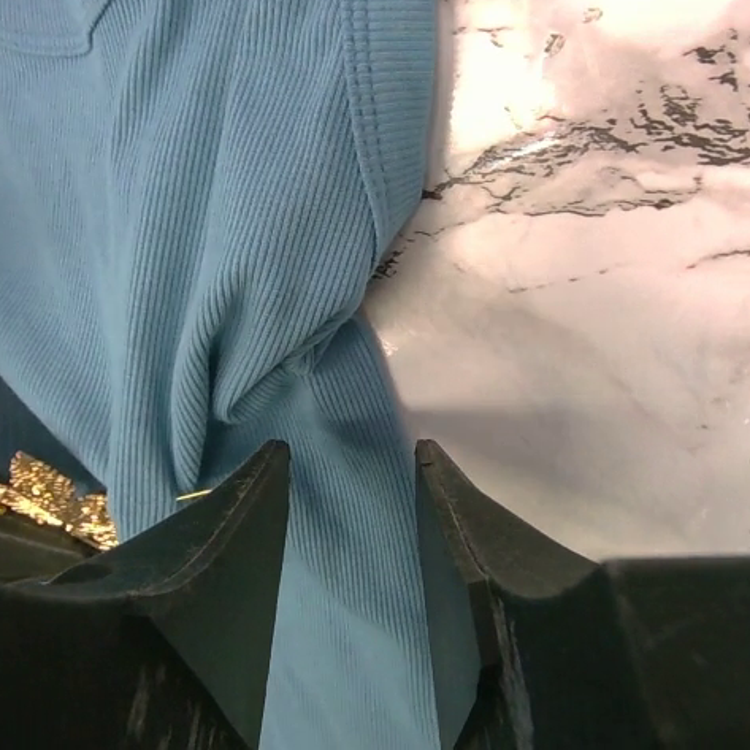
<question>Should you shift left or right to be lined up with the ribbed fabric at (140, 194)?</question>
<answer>left</answer>
